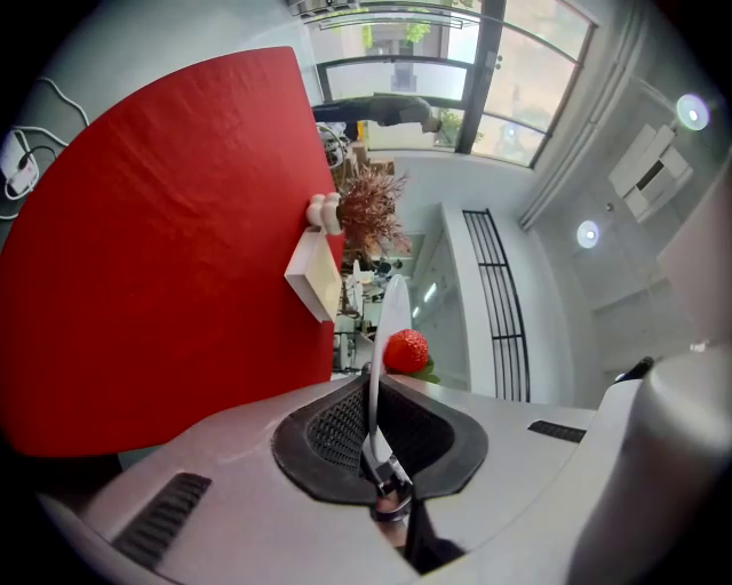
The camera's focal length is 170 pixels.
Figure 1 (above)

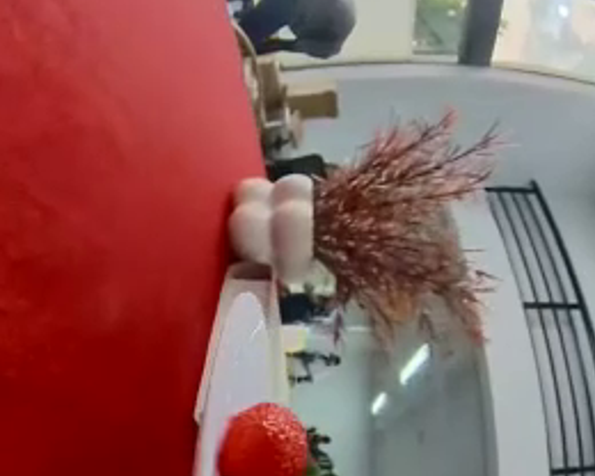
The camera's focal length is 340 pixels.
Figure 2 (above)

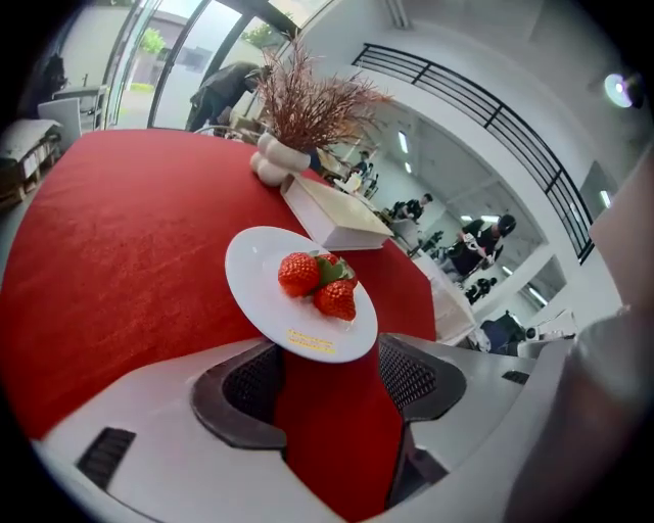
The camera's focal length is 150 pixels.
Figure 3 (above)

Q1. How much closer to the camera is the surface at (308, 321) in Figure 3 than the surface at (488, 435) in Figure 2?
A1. 2.45 metres

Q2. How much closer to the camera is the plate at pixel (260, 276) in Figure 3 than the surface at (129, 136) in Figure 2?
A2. 0.03 metres

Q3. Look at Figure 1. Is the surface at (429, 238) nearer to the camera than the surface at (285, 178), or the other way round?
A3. The surface at (285, 178)

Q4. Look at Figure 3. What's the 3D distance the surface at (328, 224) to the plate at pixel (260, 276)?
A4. Around 0.11 metres

